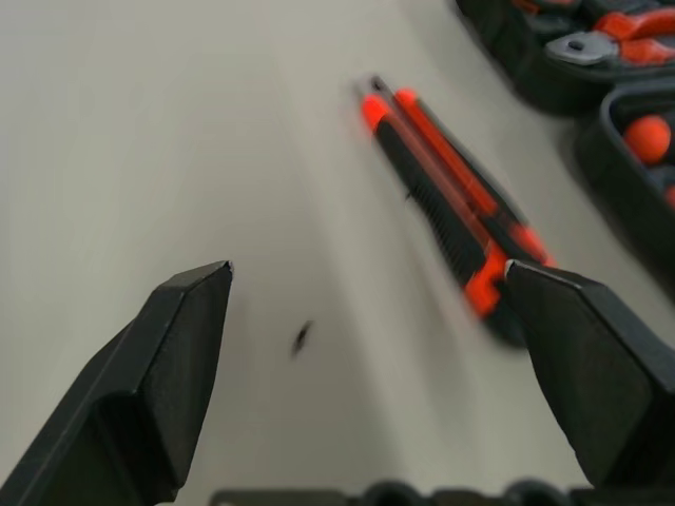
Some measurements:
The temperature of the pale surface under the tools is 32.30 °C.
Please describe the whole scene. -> A close view of a pale surface with slim hand tools lying on it and a few dark marks nearby. Part of a dark tool case, with more tools inside, shows at the upper right. The ends of a gripper come in at the lower corners.
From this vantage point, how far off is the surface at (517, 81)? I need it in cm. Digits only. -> 22
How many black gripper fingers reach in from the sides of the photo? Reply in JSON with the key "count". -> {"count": 2}
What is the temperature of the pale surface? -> The pale surface is at 32.30 °C.
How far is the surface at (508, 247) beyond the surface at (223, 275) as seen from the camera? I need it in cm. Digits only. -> 5
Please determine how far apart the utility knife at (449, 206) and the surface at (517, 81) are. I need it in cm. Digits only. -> 10
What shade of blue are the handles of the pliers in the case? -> They're orange-red, not blue.
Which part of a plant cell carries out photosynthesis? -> The chloroplast
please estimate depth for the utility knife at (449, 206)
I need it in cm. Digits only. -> 16
